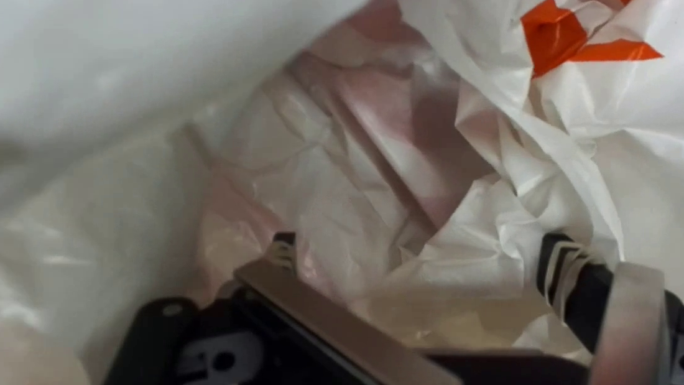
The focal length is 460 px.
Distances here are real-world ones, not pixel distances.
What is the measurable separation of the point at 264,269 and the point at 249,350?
0.021 meters

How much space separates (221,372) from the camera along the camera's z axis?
4.39 inches

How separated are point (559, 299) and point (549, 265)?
12mm

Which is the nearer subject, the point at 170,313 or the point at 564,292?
the point at 170,313

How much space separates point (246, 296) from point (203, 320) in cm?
1.1

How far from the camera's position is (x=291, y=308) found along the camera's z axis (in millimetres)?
99

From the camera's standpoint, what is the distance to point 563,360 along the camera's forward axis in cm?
9.4

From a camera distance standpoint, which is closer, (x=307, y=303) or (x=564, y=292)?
(x=307, y=303)

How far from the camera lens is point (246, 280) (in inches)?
4.60

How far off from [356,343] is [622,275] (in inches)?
3.16

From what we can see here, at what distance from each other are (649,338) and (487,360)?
3.1cm

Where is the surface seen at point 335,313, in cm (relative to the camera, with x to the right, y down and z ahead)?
(-0.1, 2.6, 9.7)

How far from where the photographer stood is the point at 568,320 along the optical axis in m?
0.145

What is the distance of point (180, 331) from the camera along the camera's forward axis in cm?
9.6

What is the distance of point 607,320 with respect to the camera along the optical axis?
0.323 ft

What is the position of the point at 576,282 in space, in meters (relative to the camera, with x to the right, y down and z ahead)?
(0.071, 0.027, 0.141)

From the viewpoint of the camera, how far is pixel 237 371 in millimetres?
113

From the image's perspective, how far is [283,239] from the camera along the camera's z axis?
15.0cm

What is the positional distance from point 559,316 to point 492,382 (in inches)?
3.11

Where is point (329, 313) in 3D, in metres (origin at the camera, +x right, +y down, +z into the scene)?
(-0.003, 0.025, 0.097)
